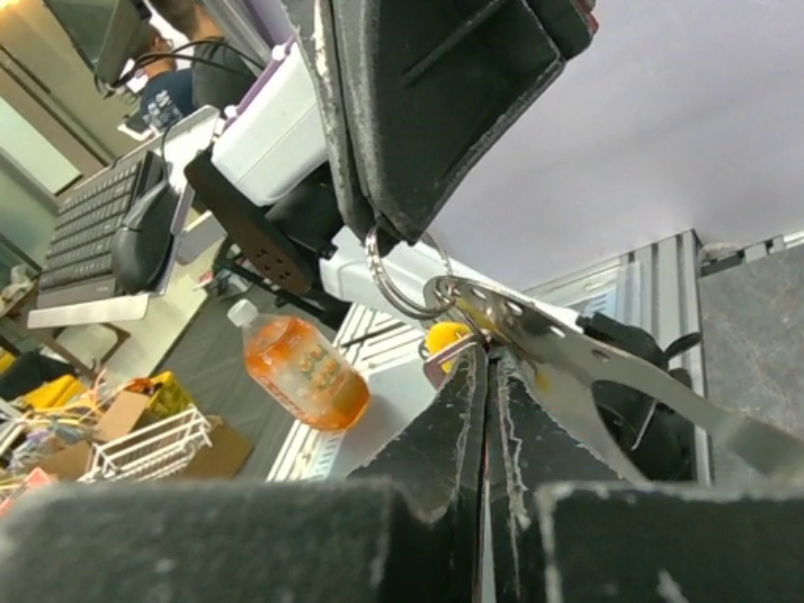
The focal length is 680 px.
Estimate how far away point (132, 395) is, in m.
2.870
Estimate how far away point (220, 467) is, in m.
2.592
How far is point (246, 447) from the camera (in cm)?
267.3
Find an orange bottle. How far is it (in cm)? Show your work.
Location: (296, 367)
Edges: (235, 304), (355, 424)
Span in the image = sqrt((355 - 235)**2 + (424 - 304)**2) = 170 px
Actual span ~ 20.7 cm
Distance = focal length * actual span / span in the image = 680 * 20.7 / 170 = 82.8 cm
